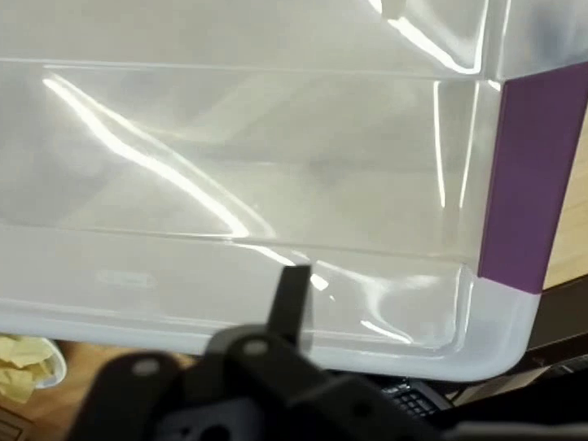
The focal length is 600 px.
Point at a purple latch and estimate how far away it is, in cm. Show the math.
Position in the image: (539, 175)
Edge pixels: (493, 159), (568, 178)
Size in the image = √((568 − 493)² + (178 − 159)²) = 77 px
Real size ≈ 3.0 cm
Distance from the camera = focal length × real size / size in the image = 600 × 3.0 / 77 = 23.4 cm
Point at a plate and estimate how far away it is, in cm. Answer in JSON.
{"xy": [59, 364], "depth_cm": 65.5}
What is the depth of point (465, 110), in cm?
22.1
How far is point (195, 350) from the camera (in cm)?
33.4
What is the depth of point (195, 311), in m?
0.315
